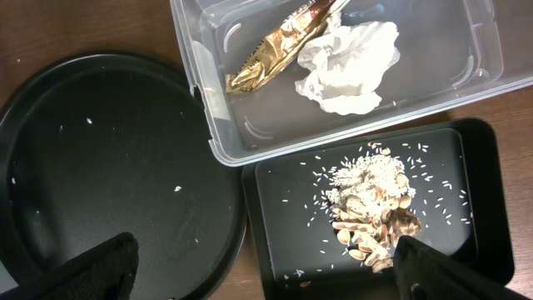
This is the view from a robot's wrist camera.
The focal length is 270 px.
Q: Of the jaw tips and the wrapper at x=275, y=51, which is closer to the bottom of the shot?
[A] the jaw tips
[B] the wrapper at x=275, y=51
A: [A] the jaw tips
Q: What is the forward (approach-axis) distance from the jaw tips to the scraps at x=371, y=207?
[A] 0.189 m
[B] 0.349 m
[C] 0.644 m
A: [A] 0.189 m
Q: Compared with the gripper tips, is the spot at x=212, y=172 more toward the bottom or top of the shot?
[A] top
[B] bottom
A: [A] top
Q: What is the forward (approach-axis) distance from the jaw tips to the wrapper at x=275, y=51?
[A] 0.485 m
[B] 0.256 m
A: [B] 0.256 m
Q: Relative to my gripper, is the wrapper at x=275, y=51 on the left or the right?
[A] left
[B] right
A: [B] right
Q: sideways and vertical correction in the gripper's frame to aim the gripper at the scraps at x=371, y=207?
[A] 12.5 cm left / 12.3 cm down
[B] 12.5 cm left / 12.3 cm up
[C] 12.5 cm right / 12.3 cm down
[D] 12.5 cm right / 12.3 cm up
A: [C] 12.5 cm right / 12.3 cm down
